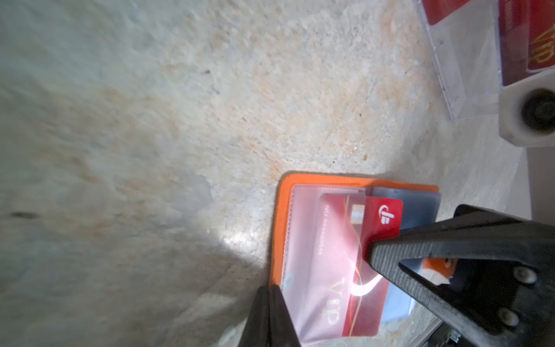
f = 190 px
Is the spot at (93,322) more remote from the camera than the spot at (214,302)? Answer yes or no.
No
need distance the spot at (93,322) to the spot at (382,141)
16.2 centimeters
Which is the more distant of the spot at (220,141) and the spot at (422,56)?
The spot at (422,56)
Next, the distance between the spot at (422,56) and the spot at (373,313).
16.6 centimeters
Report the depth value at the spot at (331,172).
10.7 centimeters
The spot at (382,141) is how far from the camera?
12.8 centimeters
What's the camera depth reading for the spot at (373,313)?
12.8 centimeters
